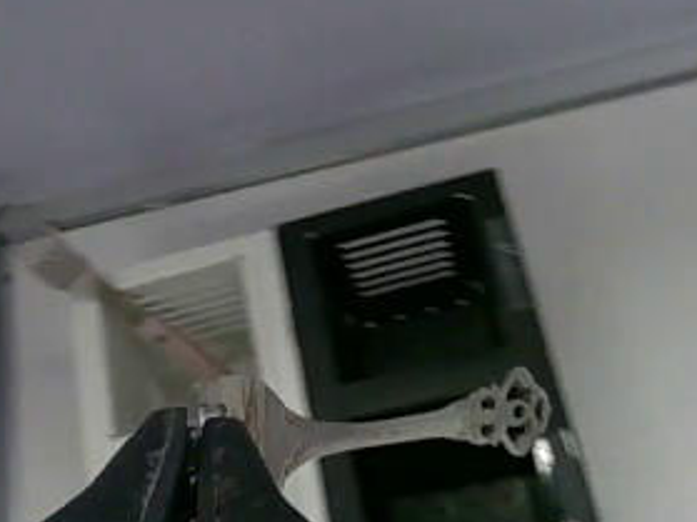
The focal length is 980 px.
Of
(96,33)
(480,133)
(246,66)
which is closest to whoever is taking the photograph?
(96,33)

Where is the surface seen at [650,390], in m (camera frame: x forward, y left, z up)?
(0.541, -0.160, -0.070)

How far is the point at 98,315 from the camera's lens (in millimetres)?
467

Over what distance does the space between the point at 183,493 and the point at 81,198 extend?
58.6 cm

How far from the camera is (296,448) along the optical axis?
0.17 m

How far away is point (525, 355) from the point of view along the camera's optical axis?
0.43 meters

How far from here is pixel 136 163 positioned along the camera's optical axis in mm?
649

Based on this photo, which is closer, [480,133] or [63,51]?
[63,51]

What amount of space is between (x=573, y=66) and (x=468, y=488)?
0.28 m

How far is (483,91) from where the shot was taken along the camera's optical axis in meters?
0.64

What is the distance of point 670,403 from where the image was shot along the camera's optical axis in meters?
0.54

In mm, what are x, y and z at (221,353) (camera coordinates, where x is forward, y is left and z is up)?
(502, 67, -48)

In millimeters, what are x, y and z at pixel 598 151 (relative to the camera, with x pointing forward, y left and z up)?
(604, -146, 64)

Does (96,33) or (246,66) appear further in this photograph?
(246,66)

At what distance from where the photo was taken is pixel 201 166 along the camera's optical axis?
0.66m

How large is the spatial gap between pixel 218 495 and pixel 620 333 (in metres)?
0.48

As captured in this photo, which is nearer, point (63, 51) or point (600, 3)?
point (63, 51)

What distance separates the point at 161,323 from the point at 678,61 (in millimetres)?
355

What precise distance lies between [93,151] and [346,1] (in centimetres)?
19.6

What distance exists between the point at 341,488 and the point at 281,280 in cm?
10.3

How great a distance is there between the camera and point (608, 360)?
1.810 ft

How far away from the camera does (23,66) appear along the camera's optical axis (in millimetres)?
546

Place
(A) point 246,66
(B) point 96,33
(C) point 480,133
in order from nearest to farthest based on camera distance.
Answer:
(B) point 96,33 → (A) point 246,66 → (C) point 480,133
